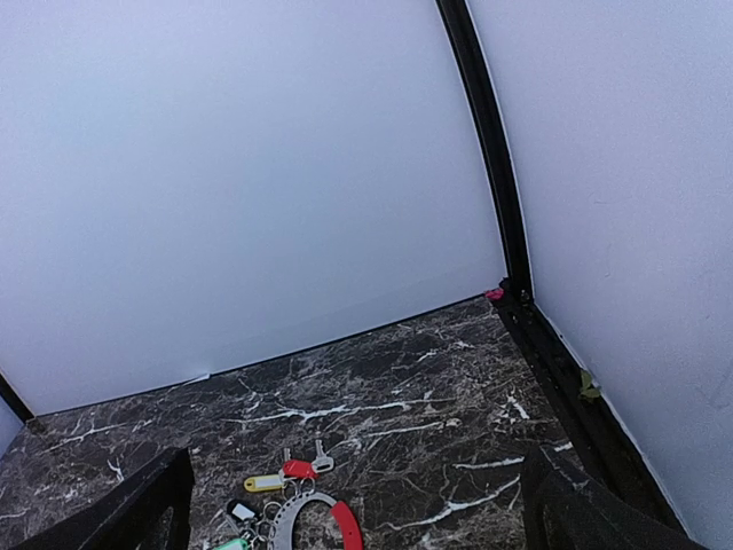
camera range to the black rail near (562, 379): 400 mm
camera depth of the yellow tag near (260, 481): 389 mm
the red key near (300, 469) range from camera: 397 mm
